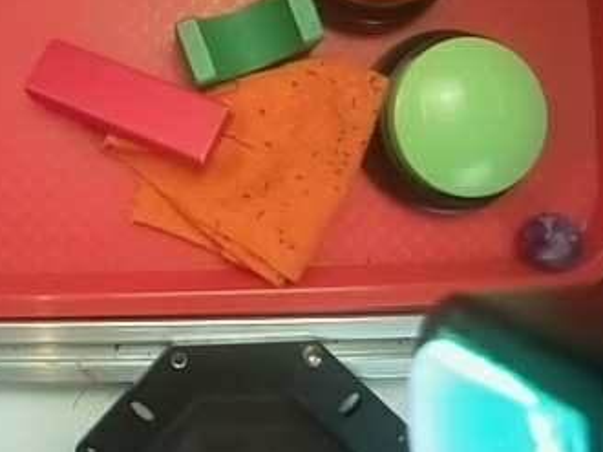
Find the distance between the surface at (x=565, y=85) and the surface at (x=86, y=32). Measure in cm. Reply in plain English. -> The distance is about 23.6 cm.
What's the distance to the orange cloth at (x=267, y=178) from the camera position? Measure in cm. Reply in plain English. (Use "skip" if it's out of view.) -> 27.1 cm, roughly.
Please determine how far apart the surface at (x=86, y=251) and the surface at (x=410, y=92) are. Measure in cm. Reply in plain English. -> Estimated: 16.3 cm.
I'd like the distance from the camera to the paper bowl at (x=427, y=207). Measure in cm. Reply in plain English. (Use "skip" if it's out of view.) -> skip
